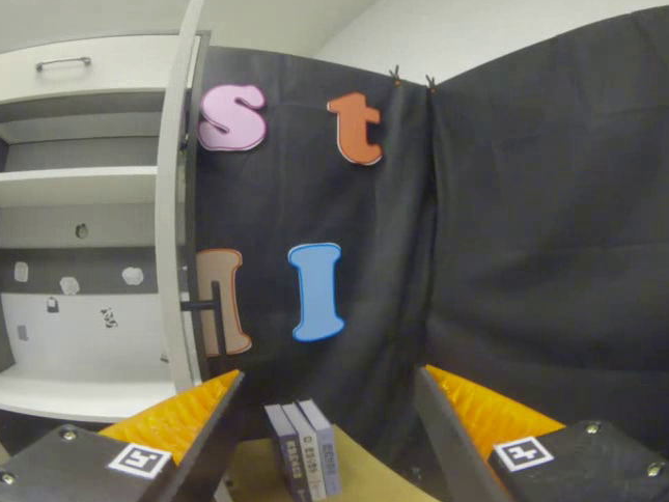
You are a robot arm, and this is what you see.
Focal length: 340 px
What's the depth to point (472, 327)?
approximately 85.3 cm
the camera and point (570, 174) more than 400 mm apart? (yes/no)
yes
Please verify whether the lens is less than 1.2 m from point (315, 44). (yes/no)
no
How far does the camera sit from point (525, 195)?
approximately 76.5 cm
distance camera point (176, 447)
approximately 8.1 cm
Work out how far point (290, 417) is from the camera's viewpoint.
approximately 57.2 cm
